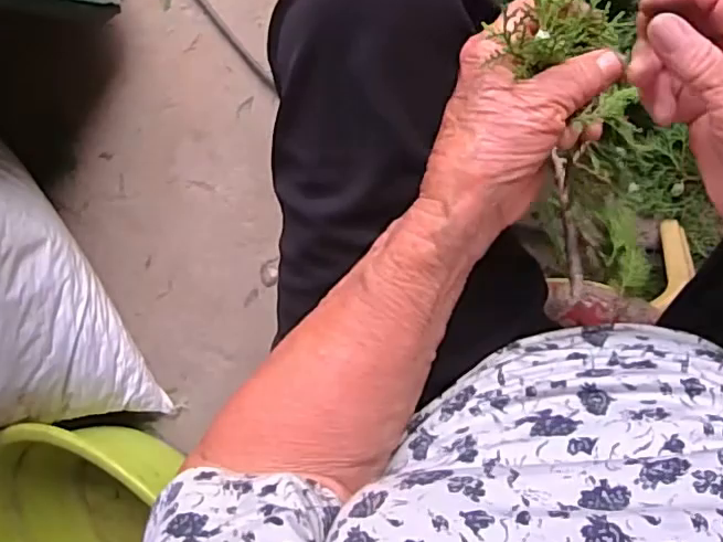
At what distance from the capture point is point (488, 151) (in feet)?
0.977

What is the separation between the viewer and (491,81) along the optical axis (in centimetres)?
30.0

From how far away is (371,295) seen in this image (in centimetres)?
32.2

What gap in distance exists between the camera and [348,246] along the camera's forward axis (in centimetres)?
34.2

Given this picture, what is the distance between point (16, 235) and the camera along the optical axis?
756 mm

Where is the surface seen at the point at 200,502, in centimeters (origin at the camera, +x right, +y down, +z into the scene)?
(-7.7, 11.0, 30.0)

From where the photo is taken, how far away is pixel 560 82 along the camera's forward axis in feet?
0.985

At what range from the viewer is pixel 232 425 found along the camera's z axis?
1.094 ft

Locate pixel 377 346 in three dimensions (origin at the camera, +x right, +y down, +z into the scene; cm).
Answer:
(0.7, 3.6, 32.3)

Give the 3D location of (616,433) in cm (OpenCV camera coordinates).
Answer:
(11.0, 7.6, 28.3)

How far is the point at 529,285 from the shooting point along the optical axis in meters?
0.425

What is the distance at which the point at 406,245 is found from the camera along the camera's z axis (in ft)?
1.036
